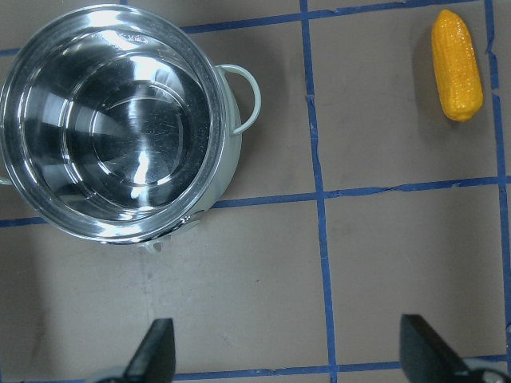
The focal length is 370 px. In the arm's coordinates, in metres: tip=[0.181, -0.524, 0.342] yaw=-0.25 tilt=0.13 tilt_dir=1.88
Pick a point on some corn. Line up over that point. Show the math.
Corn: pixel (457, 73)
Spot straight below the gripper: (284, 238)
Error right in the picture ≈ 0.210 m
Error up in the picture ≈ 0.200 m
Picture right, in the arm's axes = (cos(yaw), sin(yaw)) = (cos(-0.25), sin(-0.25)) = (0.969, -0.247)
Picture up, in the arm's axes = (-sin(yaw), cos(yaw)) = (0.247, 0.969)
Move = error right × picture right + error up × picture up = 0.210 × (0.969, -0.247) + 0.200 × (0.247, 0.969) = (0.253, 0.142) m
New position = tip + move = (0.181, -0.524) + (0.253, 0.142) = (0.434, -0.382) m
Distance to move = √(0.253² + 0.142²) = 0.290 m
Lined up before the move (within 0.02 m)? 0.290 ≥ 0.02, so no
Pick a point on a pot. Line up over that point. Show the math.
Pot: pixel (121, 128)
Spot straight below the gripper: (284, 238)
Error right in the picture ≈ -0.205 m
Error up in the picture ≈ 0.148 m
Picture right, in the arm's axes = (cos(yaw), sin(yaw)) = (cos(-0.25), sin(-0.25)) = (0.969, -0.247)
Picture up, in the arm's axes = (-sin(yaw), cos(yaw)) = (0.247, 0.969)
Move = error right × picture right + error up × picture up = -0.205 × (0.969, -0.247) + 0.148 × (0.247, 0.969) = (-0.162, 0.194) m
New position = tip + move = (0.181, -0.524) + (-0.162, 0.194) = (0.019, -0.330) m
Distance to move = √((-0.162)² + 0.194²) = 0.253 m
Lined up before the move (within 0.02 m)? 0.253 ≥ 0.02, so no
